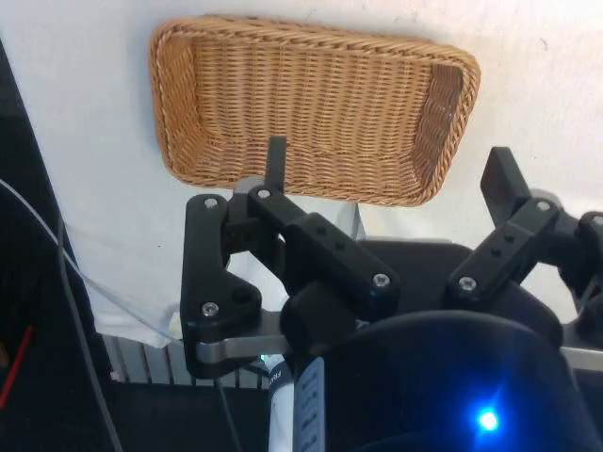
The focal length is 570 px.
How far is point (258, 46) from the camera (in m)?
0.548
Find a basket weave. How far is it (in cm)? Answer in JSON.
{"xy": [371, 108], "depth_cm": 60.1}
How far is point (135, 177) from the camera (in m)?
0.693
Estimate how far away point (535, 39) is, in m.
0.551
